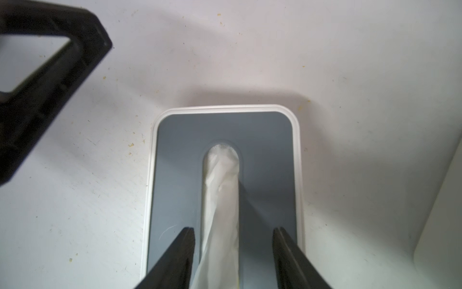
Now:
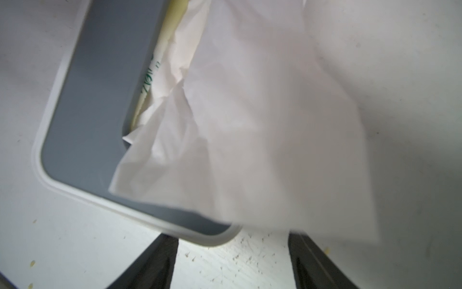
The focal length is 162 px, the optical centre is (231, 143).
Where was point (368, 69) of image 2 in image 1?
[315, 170]
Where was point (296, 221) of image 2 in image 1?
out of view
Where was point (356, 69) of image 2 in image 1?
[305, 171]
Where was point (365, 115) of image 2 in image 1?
[315, 209]
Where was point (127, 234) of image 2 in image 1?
out of view
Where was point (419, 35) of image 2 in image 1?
[356, 140]
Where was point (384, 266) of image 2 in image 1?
out of view
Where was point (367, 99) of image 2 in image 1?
[316, 195]
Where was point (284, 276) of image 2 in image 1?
out of view
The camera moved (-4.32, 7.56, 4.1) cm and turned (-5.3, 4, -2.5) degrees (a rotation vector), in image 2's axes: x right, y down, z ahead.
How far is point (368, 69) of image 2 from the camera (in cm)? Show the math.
Same point in image 1: (315, 170)
Lens distortion: small, but non-square pixels can throw off triangulation
Estimated depth ≈ 14.3 cm
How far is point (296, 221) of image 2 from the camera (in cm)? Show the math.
Same point in image 1: out of view, so can't triangulate
Estimated depth ≈ 13.2 cm
